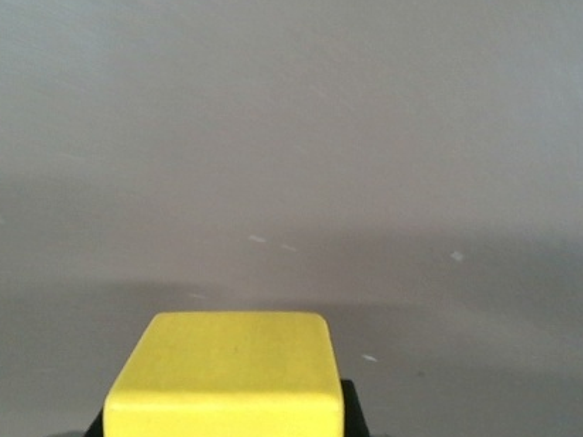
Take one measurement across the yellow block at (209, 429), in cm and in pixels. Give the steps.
Actual size: about 4.8 cm
Opposite edges: (105, 429), (341, 429)
Size in pixels = 341 - 105 = 236 px
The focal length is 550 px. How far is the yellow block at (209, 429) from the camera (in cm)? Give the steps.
Depth = focal length * actual size / size in pixels = 550 * 4.8 / 236 = 11.2 cm
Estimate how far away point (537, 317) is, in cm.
22.3
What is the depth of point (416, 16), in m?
0.207
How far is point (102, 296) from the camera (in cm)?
23.0
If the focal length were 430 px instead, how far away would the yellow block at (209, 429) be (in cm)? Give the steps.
Depth = focal length * actual size / size in pixels = 430 * 4.8 / 236 = 8.7 cm
